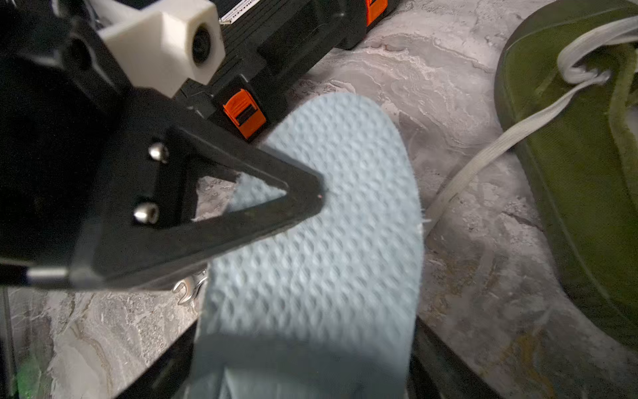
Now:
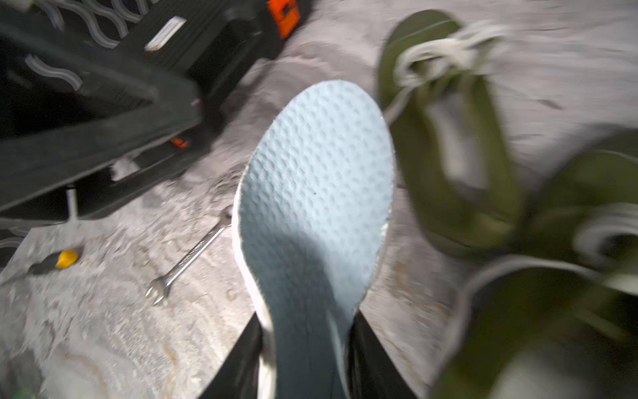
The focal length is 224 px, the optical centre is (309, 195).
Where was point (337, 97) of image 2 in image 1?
moved
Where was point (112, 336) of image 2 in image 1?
[130, 328]
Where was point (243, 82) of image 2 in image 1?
[312, 70]
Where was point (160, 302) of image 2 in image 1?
[188, 302]
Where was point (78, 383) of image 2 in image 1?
[85, 372]
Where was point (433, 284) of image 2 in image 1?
[594, 386]
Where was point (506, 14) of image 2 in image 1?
out of view
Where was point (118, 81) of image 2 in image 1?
moved
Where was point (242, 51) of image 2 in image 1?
[319, 34]
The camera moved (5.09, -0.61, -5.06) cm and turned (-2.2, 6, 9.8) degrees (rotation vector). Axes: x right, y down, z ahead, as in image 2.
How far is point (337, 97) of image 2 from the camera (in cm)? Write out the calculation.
Match in image 1: it moved, so can't triangulate
Depth ≈ 8.8 cm
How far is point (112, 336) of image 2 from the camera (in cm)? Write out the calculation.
Match in image 1: (130, 328)
Lens distortion: small, but non-square pixels can throw off triangulation
Depth ≈ 27.9 cm
